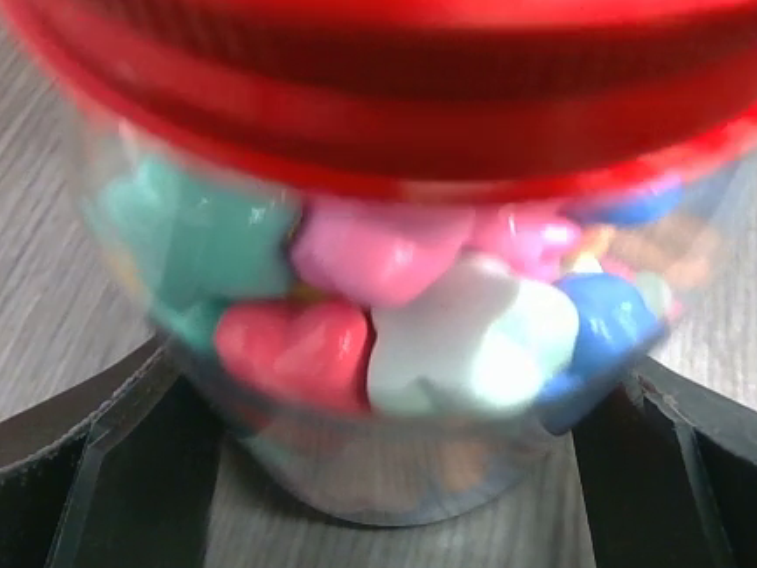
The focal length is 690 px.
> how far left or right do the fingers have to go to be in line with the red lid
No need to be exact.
Right: 1 centimetre.
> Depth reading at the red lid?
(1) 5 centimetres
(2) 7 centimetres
(1)
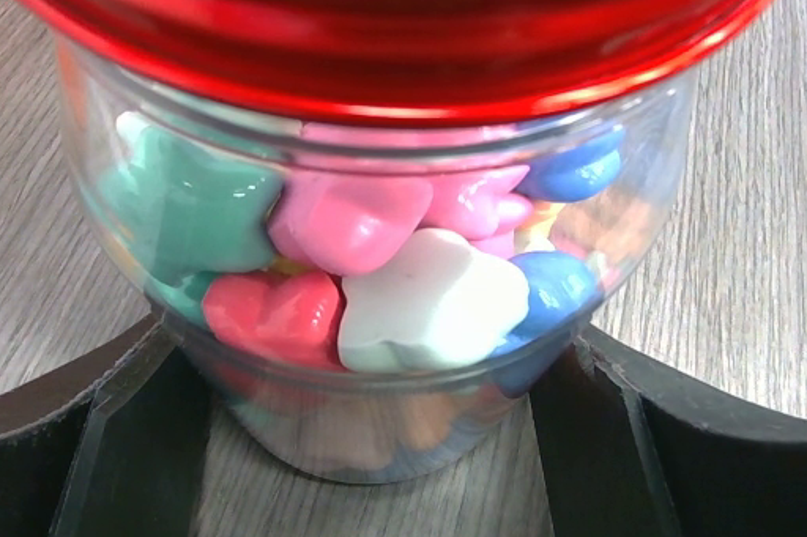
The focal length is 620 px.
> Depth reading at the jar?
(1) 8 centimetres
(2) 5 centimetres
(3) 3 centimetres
(2)
